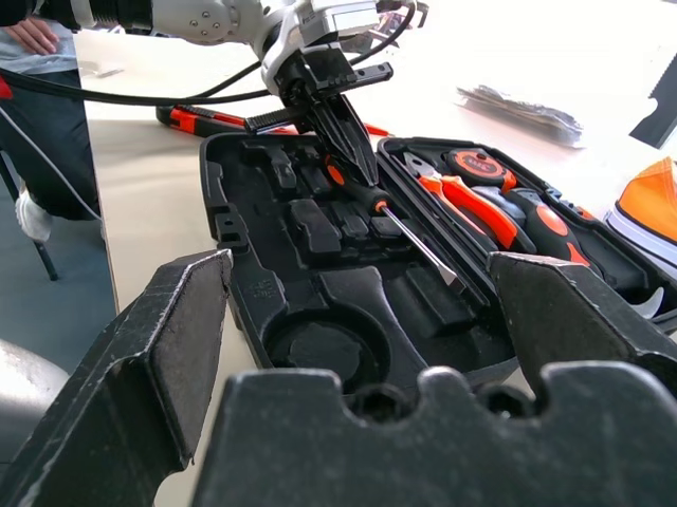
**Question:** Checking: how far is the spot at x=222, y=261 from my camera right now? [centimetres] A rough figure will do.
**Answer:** 10 centimetres

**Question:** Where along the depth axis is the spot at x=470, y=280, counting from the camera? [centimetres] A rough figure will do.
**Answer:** 24 centimetres

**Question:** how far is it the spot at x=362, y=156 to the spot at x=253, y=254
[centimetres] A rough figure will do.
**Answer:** 13 centimetres

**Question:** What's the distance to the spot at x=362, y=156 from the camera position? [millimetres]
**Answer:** 306 millimetres

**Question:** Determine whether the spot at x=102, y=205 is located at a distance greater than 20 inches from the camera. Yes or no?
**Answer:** No

